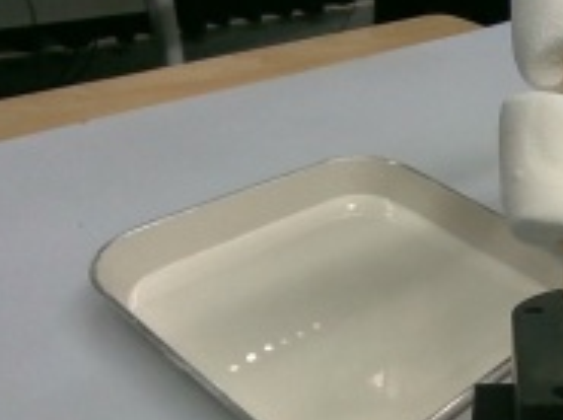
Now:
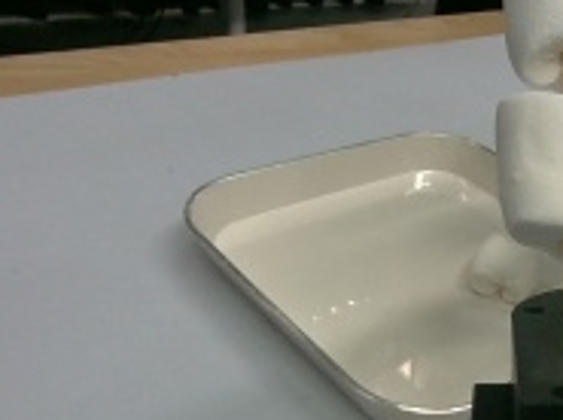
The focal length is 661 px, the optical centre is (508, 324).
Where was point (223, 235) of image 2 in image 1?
[134, 292]
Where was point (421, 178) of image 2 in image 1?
[346, 204]
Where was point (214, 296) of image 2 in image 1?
[129, 357]
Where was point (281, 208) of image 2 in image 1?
[198, 254]
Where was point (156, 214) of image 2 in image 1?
[65, 275]
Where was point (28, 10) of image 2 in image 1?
out of view
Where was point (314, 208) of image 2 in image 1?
[234, 250]
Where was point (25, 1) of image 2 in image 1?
out of view
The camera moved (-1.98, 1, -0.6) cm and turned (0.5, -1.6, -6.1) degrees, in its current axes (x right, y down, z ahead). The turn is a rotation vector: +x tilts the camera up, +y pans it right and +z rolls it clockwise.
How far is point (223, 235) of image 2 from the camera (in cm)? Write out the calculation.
In image 1: (134, 292)
Lens distortion: small
Without the rotation = (134, 292) rotated by (-0.5, 1.6, 6.1) degrees = (163, 260)
Shift in x = 163 − 223 = -60 px
Pixels from centre = 163 − 508 = -345 px
Depth = (focal length × move right − pixels from centre × move ahead) / shift = (661 × (-1.98) − (-345) × (-0.6)) / (-60) = (-1308.78 − 207) / (-60) = -1515.78 / (-60) = 25.3 cm
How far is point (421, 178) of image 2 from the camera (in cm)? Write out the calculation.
In image 1: (346, 204)
Lens distortion: small
Without the rotation = (346, 204) rotated by (-0.5, 1.6, 6.1) degrees = (379, 195)
Shift in x = 379 − 421 = -42 px
Pixels from centre = 379 − 508 = -129 px
Depth = (focal length × move right − pixels from centre × move ahead) / shift = (661 × (-1.98) − (-129) × (-0.6)) / (-42) = (-1308.78 − 77.4) / (-42) = -1386.18 / (-42) = 33.0 cm
